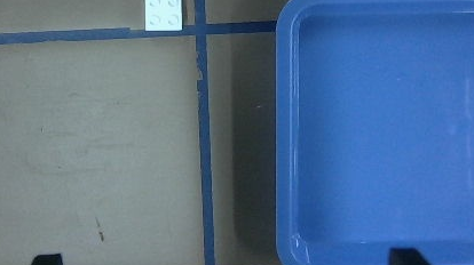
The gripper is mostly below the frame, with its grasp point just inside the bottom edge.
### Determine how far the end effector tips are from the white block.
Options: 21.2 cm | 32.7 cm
32.7 cm

